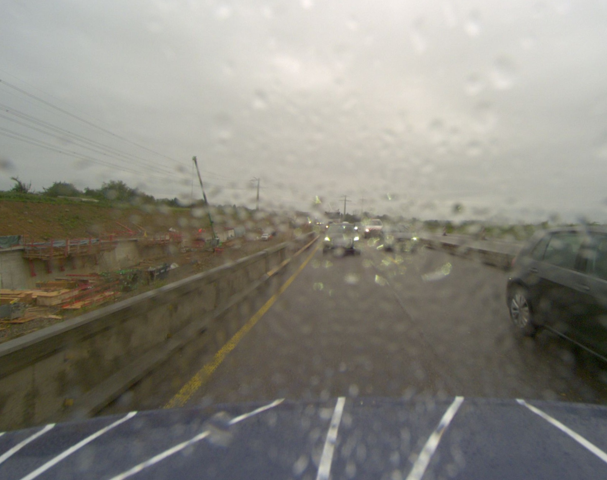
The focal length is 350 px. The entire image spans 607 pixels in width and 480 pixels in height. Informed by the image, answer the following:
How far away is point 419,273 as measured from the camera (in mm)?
10566

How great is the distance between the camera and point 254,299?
789 cm

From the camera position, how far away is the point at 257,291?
26.7 feet

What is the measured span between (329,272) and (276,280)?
2.05 metres

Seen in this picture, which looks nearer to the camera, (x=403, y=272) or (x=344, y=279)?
(x=344, y=279)

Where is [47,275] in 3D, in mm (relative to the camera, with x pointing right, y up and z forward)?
(-27715, -3851, 42390)

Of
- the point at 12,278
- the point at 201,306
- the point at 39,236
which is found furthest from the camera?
the point at 39,236

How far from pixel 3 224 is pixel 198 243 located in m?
32.3

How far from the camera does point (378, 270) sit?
1154 centimetres

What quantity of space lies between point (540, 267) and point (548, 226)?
36643mm

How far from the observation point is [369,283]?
9.35 m

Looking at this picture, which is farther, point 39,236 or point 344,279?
point 39,236

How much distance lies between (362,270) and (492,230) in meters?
39.7

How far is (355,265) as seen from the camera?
13.4 meters

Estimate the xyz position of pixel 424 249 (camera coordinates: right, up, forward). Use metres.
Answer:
(7.20, -0.57, 19.65)

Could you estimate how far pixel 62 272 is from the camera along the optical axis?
44427 millimetres

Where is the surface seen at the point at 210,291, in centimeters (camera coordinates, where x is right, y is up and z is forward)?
(-137, -78, 557)

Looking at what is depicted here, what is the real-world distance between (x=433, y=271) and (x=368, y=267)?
2.29 metres

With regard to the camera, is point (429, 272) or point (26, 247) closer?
point (429, 272)

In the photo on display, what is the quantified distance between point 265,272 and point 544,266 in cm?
657

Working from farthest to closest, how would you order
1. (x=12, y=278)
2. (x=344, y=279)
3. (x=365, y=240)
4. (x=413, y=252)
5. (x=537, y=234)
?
1. (x=12, y=278)
2. (x=537, y=234)
3. (x=365, y=240)
4. (x=413, y=252)
5. (x=344, y=279)

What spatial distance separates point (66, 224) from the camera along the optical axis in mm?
52652

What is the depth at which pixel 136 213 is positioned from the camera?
247ft
